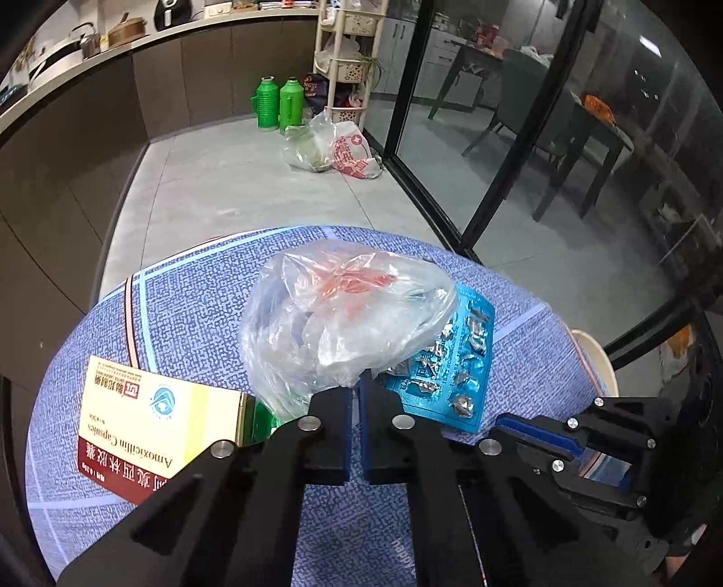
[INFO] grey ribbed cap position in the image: Not visible
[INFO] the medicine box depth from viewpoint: 101mm
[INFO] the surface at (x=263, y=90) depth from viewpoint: 1130mm
